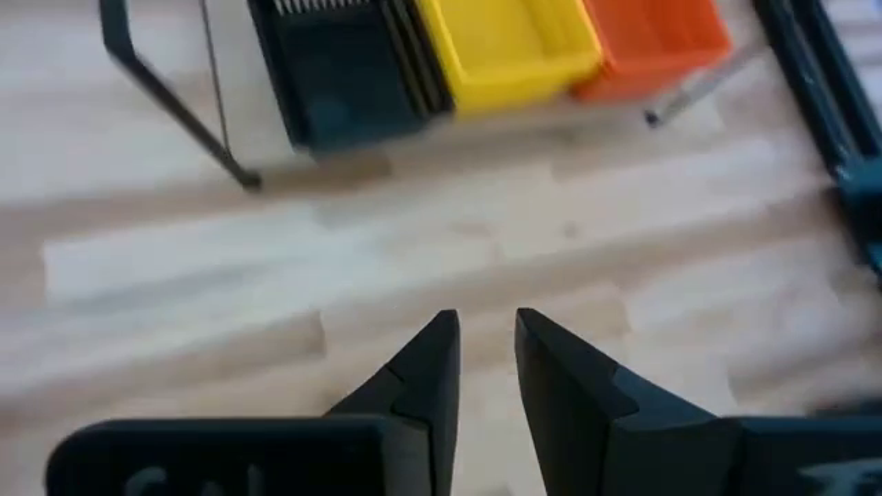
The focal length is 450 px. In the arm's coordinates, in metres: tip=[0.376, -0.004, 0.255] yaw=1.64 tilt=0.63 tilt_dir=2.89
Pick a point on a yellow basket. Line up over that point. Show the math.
Yellow basket: at (516, 46)
Spot straight below the gripper: (386, 354)
Offset right in the image ≈ 0.097 m
Offset up in the image ≈ 0.256 m
Image right, in the arm's axes = (cos(yaw), sin(yaw)) = (cos(1.64), sin(1.64)) = (-0.069, 0.998)
Image up, in the arm's axes = (-sin(yaw), cos(yaw)) = (-0.998, -0.069)
Move = offset right × image right + offset up × image up = 0.097 × (-0.069, 0.998) + 0.256 × (-0.998, -0.069) = (-0.262, 0.079) m
New position = tip + move = (0.376, -0.004) + (-0.262, 0.079) = (0.114, 0.075) m
Length of the move = √((-0.262)² + 0.079²) = 0.274 m
Lined up already (within 0.02 m)? 0.274 ≥ 0.02, so no
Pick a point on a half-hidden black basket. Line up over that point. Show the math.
Half-hidden black basket: at (360, 88)
Spot straight below the gripper: (386, 354)
Offset right in the image ≈ -0.032 m
Offset up in the image ≈ 0.211 m
Image right, in the arm's axes = (cos(yaw), sin(yaw)) = (cos(1.64), sin(1.64)) = (-0.069, 0.998)
Image up, in the arm's axes = (-sin(yaw), cos(yaw)) = (-0.998, -0.069)
Move = offset right × image right + offset up × image up = -0.032 × (-0.069, 0.998) + 0.211 × (-0.998, -0.069) = (-0.208, -0.046) m
New position = tip + move = (0.376, -0.004) + (-0.208, -0.046) = (0.168, -0.050) m
Length of the move = √((-0.208)² + (-0.046)²) = 0.213 m
Lined up already (within 0.02 m)? 0.213 ≥ 0.02, so no
